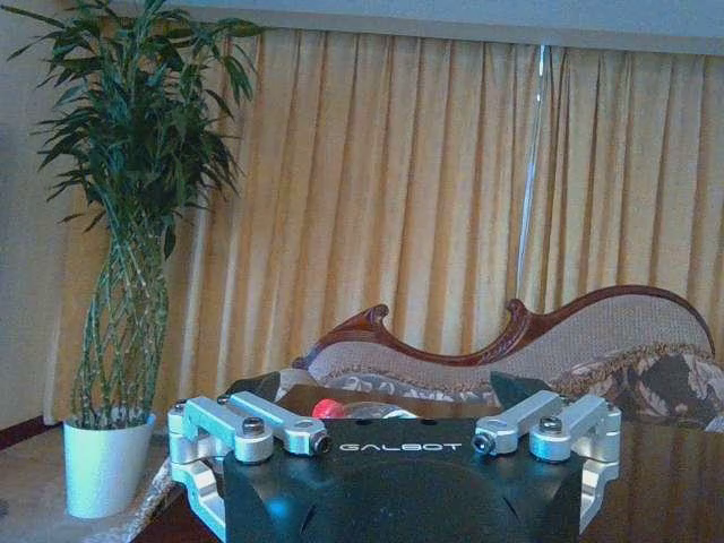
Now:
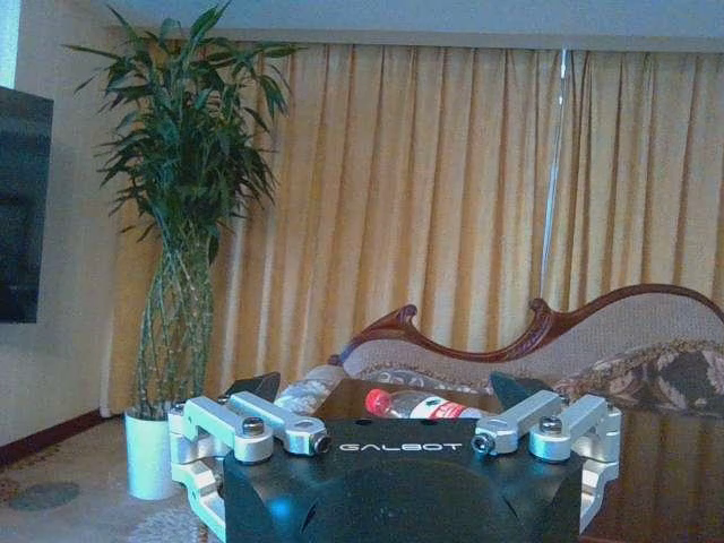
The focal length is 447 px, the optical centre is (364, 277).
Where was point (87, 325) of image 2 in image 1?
[29, 323]
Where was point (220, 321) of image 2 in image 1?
[178, 321]
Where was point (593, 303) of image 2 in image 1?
[571, 305]
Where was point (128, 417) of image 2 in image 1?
[67, 427]
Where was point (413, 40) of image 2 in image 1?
[389, 28]
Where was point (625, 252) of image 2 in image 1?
[601, 254]
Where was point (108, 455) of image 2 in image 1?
[46, 467]
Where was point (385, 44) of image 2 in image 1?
[360, 32]
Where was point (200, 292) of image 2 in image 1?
[153, 288]
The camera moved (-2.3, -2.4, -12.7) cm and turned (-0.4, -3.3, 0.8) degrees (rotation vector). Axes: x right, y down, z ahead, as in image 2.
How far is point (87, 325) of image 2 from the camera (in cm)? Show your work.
Match in image 1: (29, 323)
Lens distortion: small
Without the rotation = (29, 323) rotated by (0.4, 3.3, -0.8) degrees = (68, 322)
Shift in x = 68 - 87 = -19 px
Pixels from centre = 68 - 364 = -296 px
Depth = (focal length * move right - pixels from centre * move ahead) / shift = (447 * (-2.3) - (-296) * (-12.7)) / (-19) = (-1028.1 - 3759.2) / (-19) = -4787.3 / (-19) = 252.0 cm
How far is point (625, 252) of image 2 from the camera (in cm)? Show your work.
Match in image 1: (601, 254)
Lens distortion: small
Without the rotation = (601, 254) rotated by (0.4, 3.3, -0.8) degrees = (635, 246)
Shift in x = 635 - 625 = 10 px
Pixels from centre = 635 - 364 = 271 px
Depth = (focal length * move right - pixels from centre * move ahead) / shift = (447 * (-2.3) - 271 * (-12.7)) / 10 = (-1028.1 - (-3441.7)) / 10 = 2413.6 / 10 = 241.4 cm
